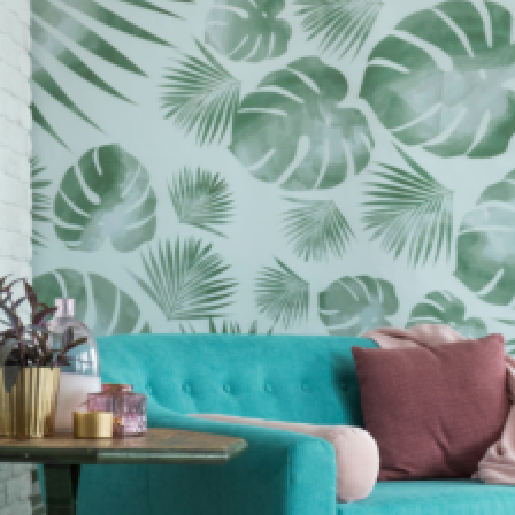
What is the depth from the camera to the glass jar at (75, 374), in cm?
254.1
